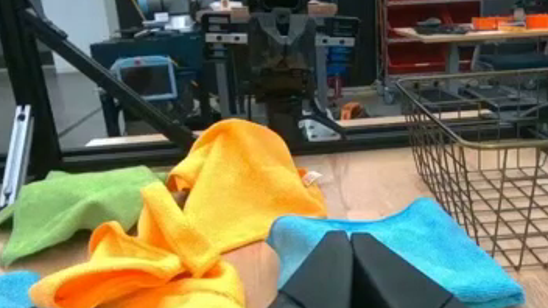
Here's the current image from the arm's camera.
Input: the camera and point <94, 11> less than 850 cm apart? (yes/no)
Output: Yes.
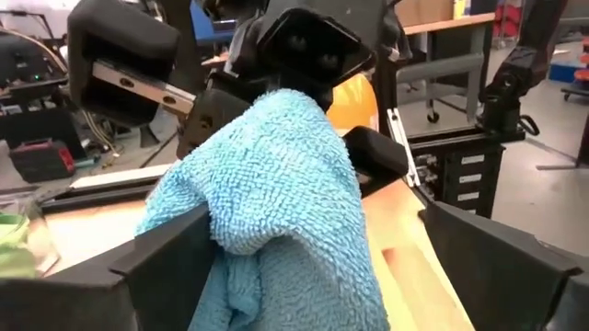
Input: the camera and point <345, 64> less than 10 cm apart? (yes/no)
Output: No.
